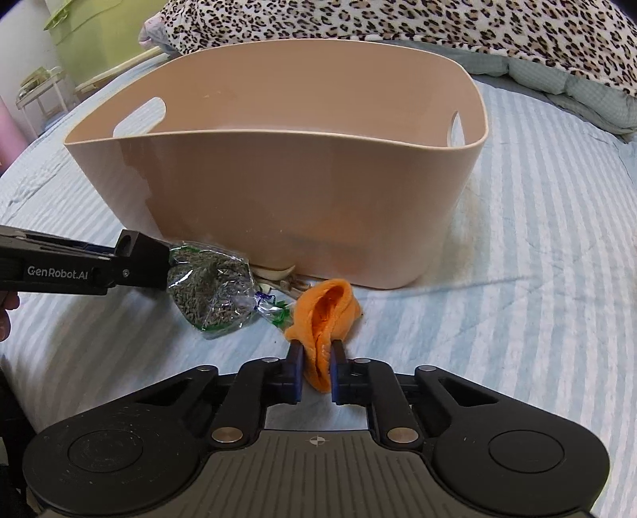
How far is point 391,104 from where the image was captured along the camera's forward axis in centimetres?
24.7

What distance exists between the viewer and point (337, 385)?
0.092 metres

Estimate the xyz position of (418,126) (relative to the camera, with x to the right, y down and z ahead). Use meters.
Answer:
(0.099, -0.148, 0.249)

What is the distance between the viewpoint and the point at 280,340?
17.4 cm

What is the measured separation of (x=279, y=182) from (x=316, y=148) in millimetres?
27

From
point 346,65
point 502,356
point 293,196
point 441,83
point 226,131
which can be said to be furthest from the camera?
point 346,65

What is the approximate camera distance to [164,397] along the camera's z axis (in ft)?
0.245

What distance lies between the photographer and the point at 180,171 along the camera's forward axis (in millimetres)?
134

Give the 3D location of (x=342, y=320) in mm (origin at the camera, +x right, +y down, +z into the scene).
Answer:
(13, 19, 141)

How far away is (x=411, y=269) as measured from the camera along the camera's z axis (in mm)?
170

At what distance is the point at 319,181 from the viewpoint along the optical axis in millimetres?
121

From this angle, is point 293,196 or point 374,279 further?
point 374,279

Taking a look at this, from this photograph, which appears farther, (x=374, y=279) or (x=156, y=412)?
(x=374, y=279)

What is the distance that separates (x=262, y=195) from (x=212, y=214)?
0.040m

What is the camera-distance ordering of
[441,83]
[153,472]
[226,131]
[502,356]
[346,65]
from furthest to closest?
[346,65]
[441,83]
[502,356]
[226,131]
[153,472]

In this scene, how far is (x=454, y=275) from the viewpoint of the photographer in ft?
0.616

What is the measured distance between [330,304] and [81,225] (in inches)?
12.18

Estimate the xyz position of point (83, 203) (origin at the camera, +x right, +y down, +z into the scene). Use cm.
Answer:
(-30.0, -9.9, 28.6)

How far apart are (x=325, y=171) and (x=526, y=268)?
0.174 metres

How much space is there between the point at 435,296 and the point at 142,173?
19.4 centimetres

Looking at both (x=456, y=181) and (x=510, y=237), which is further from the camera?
(x=510, y=237)

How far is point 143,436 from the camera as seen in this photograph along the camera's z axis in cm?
5.1

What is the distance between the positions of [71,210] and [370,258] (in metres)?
0.376
